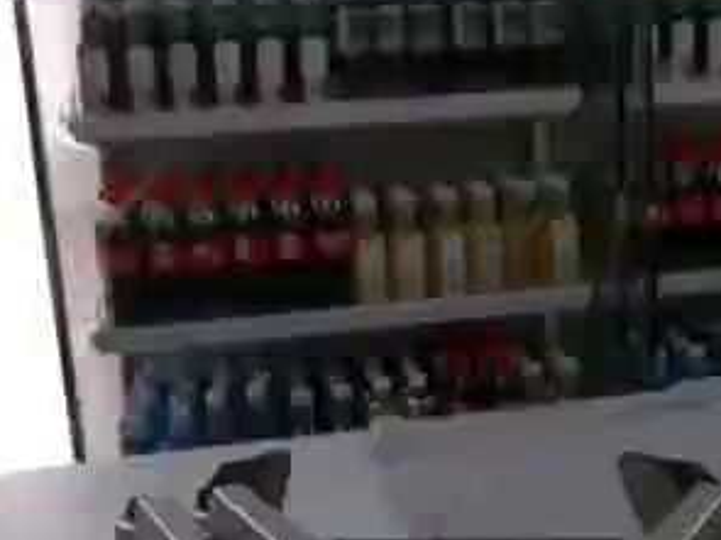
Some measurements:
[request] Find the real distance, not the image one, between the surface at (656, 267) and the surface at (614, 169).
[reply] 0.25 metres
[request] How far does the surface at (502, 189) lie from the point of view of this shot?
[reply] 1.49 metres
[request] Please tell me the depth of the surface at (614, 169) as seen from the camera.
[reply] 1.36 metres
[request] How much distance separates the camera from the surface at (292, 184)?
[reply] 1.48 metres
[request] Would the surface at (656, 267) be more than 0.62 metres from the camera in this shot?
[reply] yes
[request] Which one is closer to the lens, the surface at (177, 463) or the surface at (328, 111), in this image?
[reply] the surface at (177, 463)
[request] the depth at the surface at (128, 196)?
[reply] 1.47 metres
